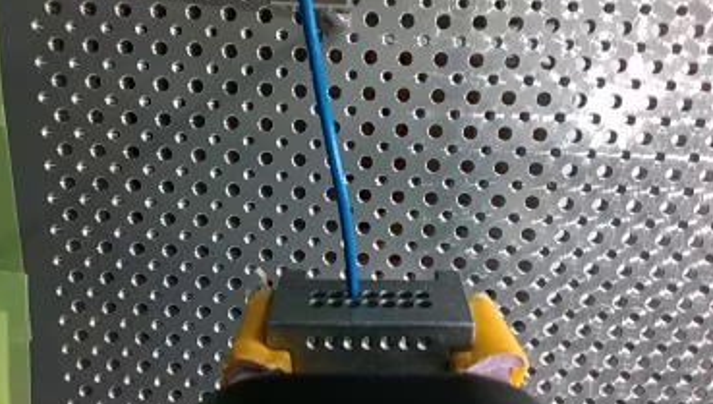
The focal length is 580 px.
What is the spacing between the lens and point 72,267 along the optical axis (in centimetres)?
36.8

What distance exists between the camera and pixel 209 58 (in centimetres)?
33.9

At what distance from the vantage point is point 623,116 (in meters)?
0.336

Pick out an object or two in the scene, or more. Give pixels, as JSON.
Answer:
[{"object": "blue cable", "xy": [331, 145]}, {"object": "grey connector", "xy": [370, 316]}]

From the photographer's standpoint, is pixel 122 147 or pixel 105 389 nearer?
pixel 122 147

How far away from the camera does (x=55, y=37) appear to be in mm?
340

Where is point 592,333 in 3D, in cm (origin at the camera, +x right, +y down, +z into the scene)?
(14.8, 8.3, 36.3)

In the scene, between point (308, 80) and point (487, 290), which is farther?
point (487, 290)

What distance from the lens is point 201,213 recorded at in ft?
1.171

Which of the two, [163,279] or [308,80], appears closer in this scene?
[308,80]

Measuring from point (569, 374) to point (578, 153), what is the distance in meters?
0.141

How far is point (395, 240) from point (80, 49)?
0.214 metres

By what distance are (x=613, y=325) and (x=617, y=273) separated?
0.113 feet

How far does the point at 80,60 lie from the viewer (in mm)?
342

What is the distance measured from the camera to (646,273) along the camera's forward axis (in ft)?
1.161

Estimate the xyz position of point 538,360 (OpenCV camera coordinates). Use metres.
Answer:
(0.116, 0.101, 0.367)

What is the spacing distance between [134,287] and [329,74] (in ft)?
0.593

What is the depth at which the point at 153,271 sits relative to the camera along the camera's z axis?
0.366 metres
